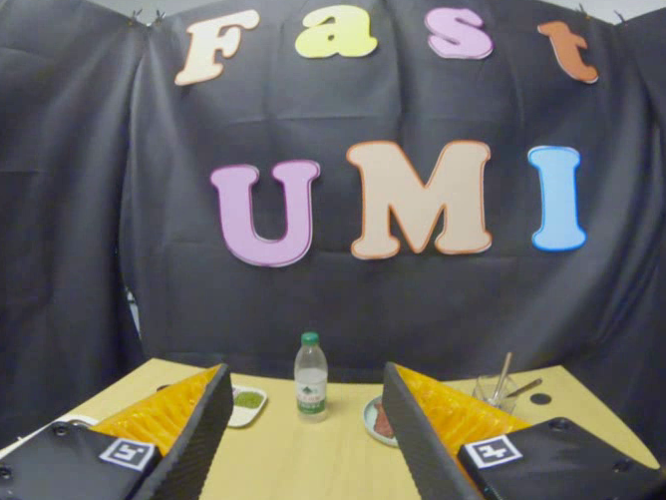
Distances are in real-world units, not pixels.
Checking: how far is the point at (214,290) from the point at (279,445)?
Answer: They're about 21.5 inches apart.
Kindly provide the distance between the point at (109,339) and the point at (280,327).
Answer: ~21.2 inches
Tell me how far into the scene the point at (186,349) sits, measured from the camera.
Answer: Roughly 36.1 inches from the viewpoint.
